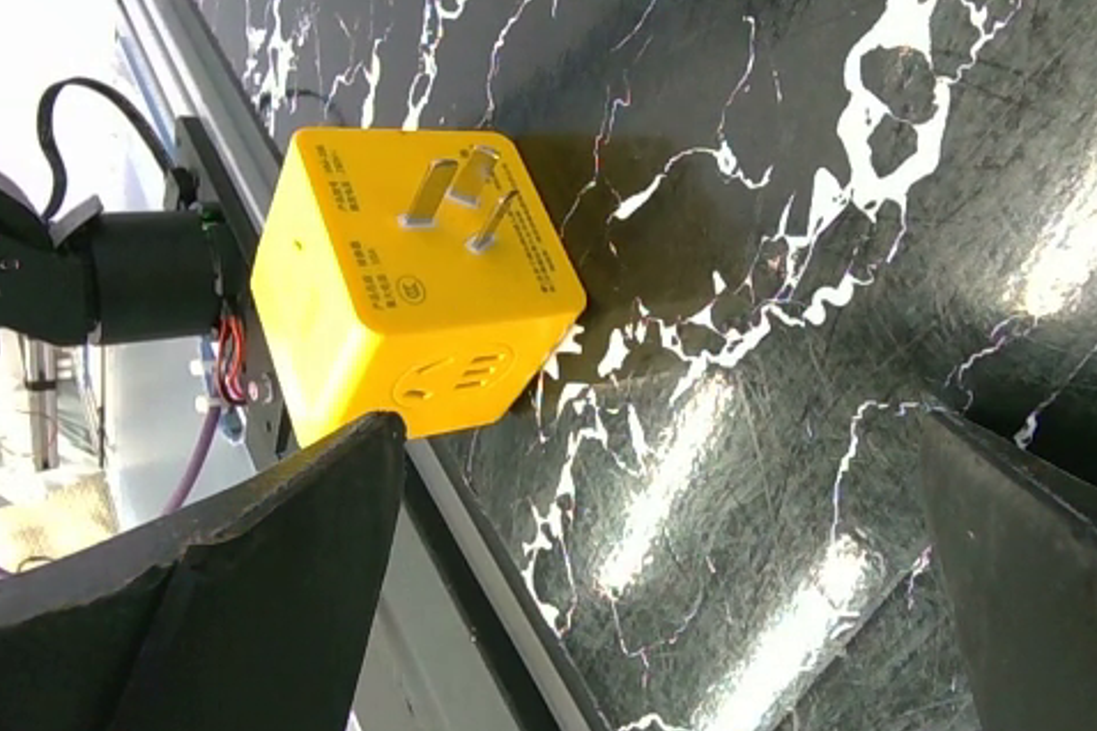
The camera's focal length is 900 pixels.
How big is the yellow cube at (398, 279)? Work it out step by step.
Real size ≈ 8.6 cm
Edges: (254, 291), (570, 267)
Apparent size = √((570 - 254)² + (291 - 267)²) = 317 px
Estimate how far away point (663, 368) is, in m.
0.207
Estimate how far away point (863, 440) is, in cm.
16.4
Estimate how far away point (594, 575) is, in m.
0.237
